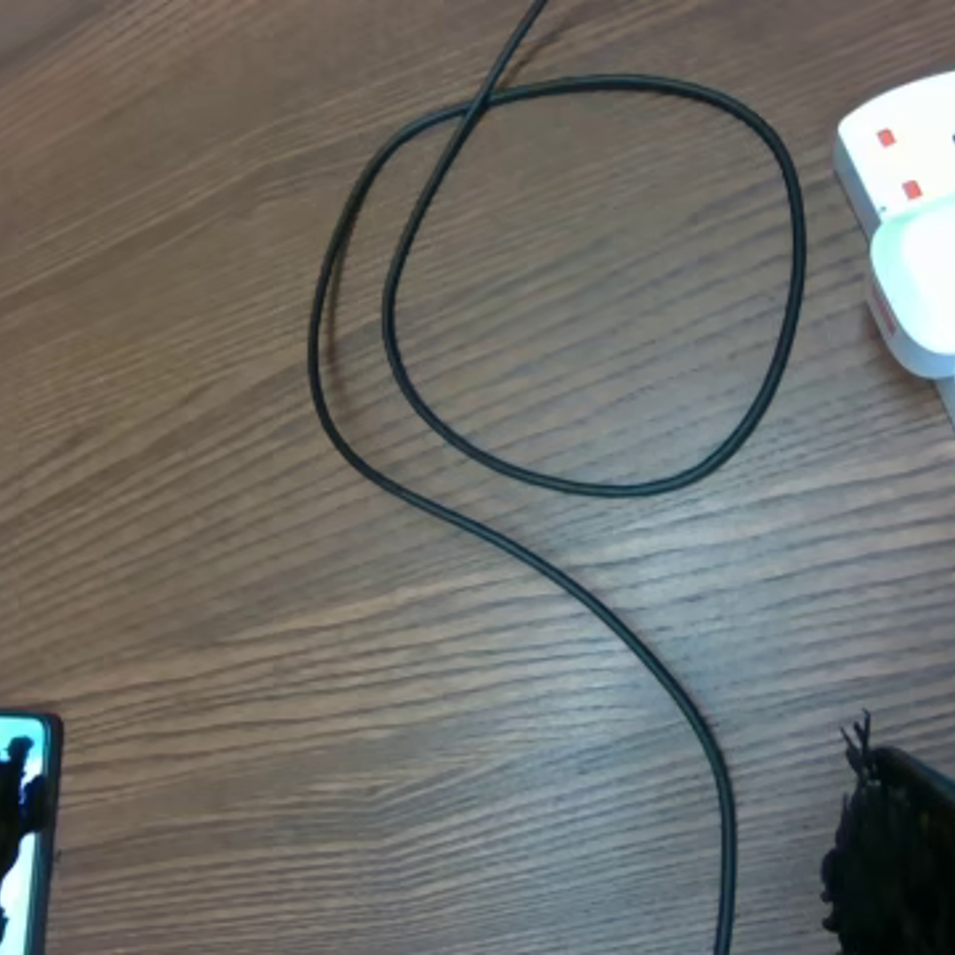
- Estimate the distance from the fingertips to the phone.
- 367 mm
